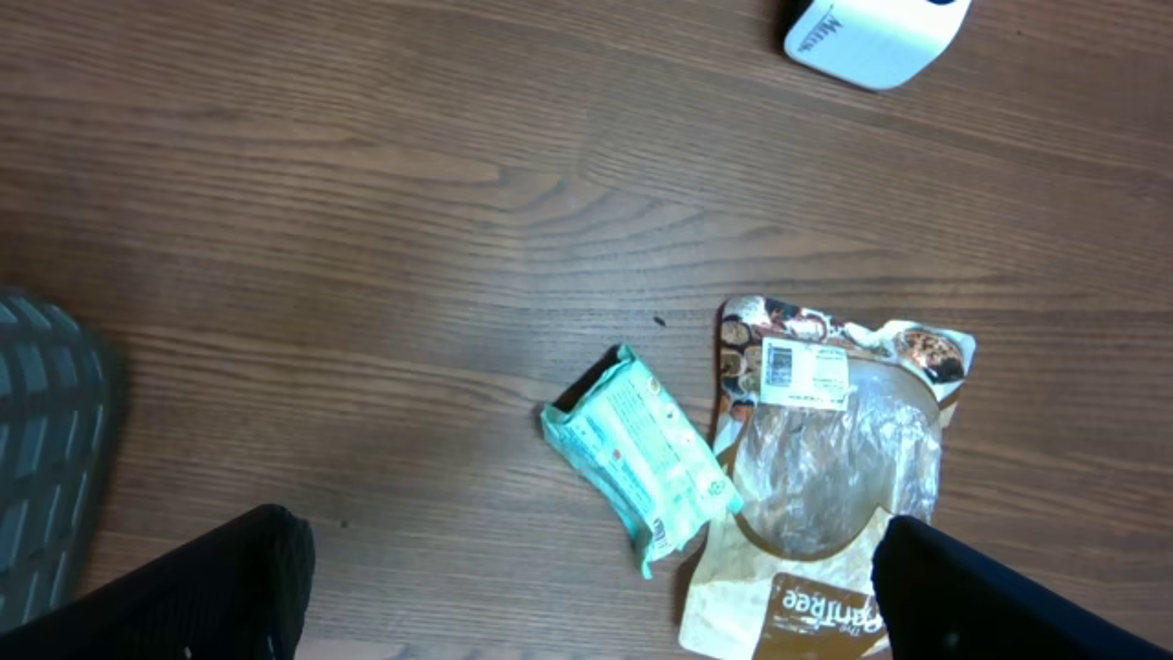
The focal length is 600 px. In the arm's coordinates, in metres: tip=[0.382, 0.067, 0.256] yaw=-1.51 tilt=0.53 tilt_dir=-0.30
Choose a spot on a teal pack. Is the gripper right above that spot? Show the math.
Teal pack: pixel (629, 440)
Spot straight below the gripper: (497, 404)
Error right in the image ~ 0.073 m
Error up in the image ~ -0.019 m
Image right, in the arm's axes = (cos(yaw), sin(yaw)) = (cos(-1.51), sin(-1.51)) = (0.061, -0.998)
Image up, in the arm's axes = (-sin(yaw), cos(yaw)) = (0.998, 0.061)
Move = error right * image right + error up * image up = 0.073 * (0.061, -0.998) + (-0.019) * (0.998, 0.061) = (-0.015, -0.074) m
Goal = tip + move = (0.382, 0.067) + (-0.015, -0.074) = (0.367, -0.007) m
Length of the move = sqrt((-0.015)**2 + (-0.074)**2) = 0.076 m
Lined up (within 0.02 m)? 0.076 >= 0.02, so no
